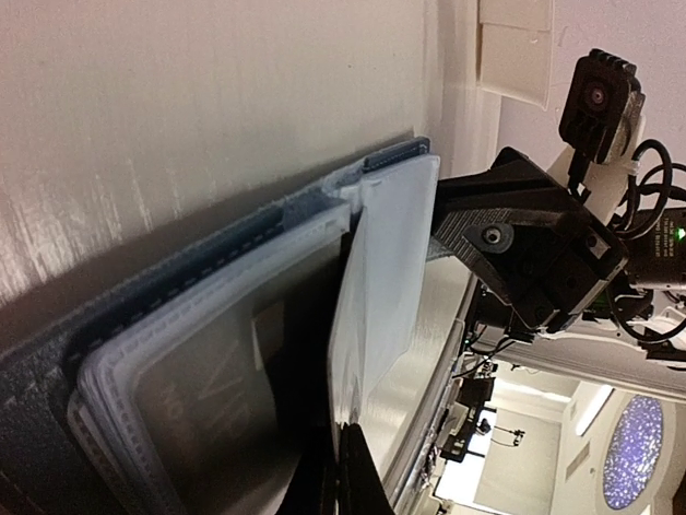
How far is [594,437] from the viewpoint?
3.292 meters

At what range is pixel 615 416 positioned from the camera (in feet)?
9.917

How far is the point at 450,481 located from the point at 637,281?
204.69 inches

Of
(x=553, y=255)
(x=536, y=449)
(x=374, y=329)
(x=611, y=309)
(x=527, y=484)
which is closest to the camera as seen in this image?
(x=374, y=329)

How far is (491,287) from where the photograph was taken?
187 mm

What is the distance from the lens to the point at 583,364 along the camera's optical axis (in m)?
0.798

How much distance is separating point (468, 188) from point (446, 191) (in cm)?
1.2

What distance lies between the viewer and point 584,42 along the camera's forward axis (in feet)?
1.654

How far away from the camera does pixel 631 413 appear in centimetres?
265.1

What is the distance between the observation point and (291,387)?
0.081 meters

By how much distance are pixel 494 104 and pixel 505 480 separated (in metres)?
5.167

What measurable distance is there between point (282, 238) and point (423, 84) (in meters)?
0.111

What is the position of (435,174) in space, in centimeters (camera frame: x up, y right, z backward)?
(3.2, 3.6, -14.1)

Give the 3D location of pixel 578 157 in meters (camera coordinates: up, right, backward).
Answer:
(0.053, 0.128, -0.170)

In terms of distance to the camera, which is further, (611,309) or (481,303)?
(481,303)

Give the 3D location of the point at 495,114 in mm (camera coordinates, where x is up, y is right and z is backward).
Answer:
(211, 227, -495)

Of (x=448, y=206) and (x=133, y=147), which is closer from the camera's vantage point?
(x=133, y=147)

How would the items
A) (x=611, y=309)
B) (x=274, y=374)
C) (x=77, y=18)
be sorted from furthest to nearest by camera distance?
(x=611, y=309) → (x=274, y=374) → (x=77, y=18)

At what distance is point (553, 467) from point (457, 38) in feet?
18.520

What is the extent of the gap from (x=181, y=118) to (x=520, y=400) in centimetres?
613.0

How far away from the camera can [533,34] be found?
236 mm

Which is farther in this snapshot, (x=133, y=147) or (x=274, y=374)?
(x=274, y=374)

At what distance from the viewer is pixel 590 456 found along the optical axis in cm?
317.6
